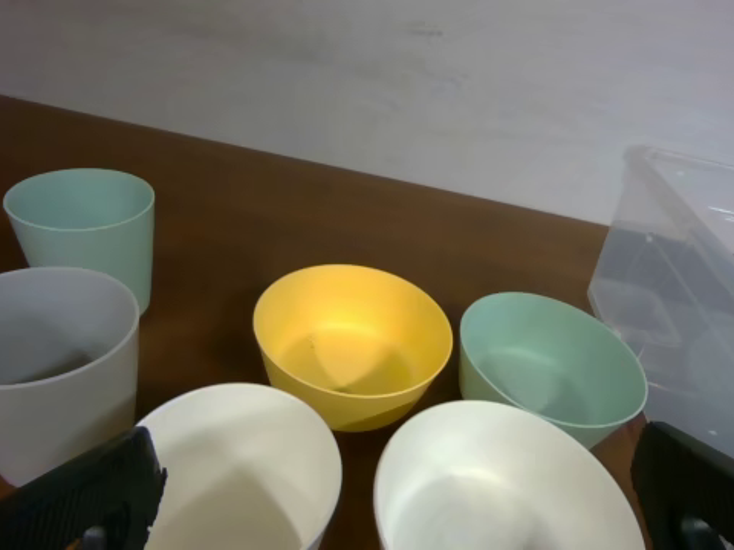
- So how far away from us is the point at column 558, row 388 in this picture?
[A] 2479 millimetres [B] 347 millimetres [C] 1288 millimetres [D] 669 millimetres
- [B]
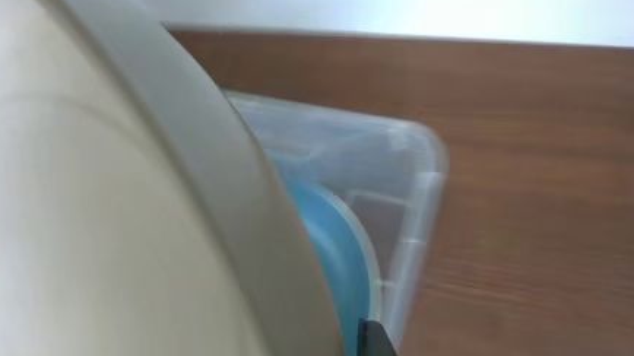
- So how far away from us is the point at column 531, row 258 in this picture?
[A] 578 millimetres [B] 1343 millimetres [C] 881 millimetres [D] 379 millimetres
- [D]
